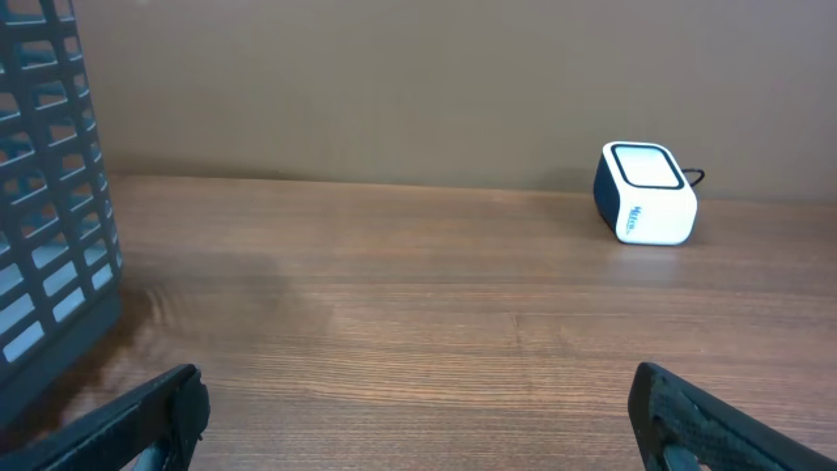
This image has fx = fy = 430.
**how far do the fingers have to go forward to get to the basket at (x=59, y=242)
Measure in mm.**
around 180 mm

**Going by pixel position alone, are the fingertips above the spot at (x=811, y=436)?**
yes

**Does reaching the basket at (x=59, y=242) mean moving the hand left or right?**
left

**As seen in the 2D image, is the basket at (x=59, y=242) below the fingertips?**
no

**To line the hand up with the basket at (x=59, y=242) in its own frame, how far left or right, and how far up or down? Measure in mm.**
left: 241 mm, down: 55 mm

